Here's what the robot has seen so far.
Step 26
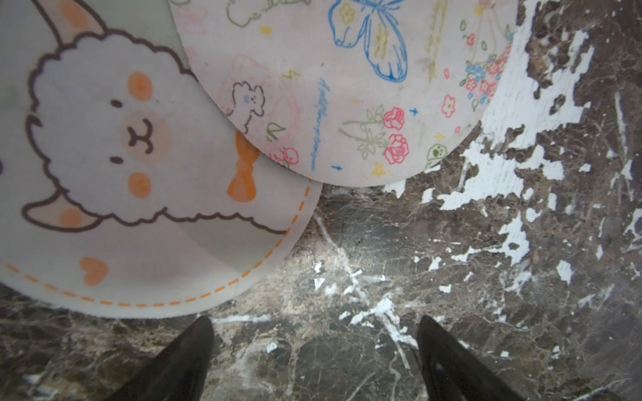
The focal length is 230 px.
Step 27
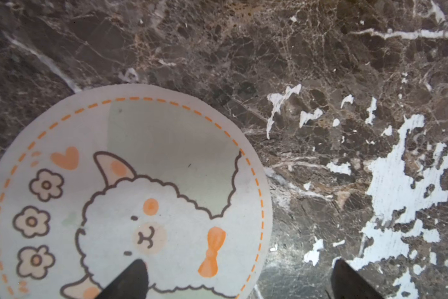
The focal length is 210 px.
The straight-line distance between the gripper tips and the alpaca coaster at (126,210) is 85 mm.
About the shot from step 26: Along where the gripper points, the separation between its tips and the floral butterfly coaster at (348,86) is 65 mm.
